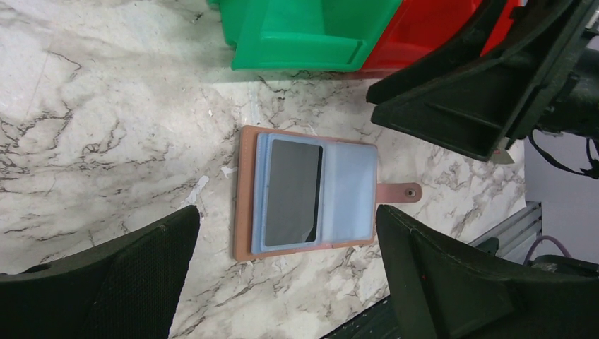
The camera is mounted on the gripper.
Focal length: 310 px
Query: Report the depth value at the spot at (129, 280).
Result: Close to 0.087m.
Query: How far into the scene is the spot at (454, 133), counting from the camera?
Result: 0.209m from the camera.
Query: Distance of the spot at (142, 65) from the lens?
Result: 0.194m, roughly.
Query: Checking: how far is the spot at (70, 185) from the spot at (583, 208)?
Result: The distance is about 0.792m.
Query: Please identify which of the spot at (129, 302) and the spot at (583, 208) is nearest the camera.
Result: The spot at (129, 302) is nearer.
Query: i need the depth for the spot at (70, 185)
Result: I'd say 0.174m.
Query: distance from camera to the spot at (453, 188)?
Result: Around 0.438m.
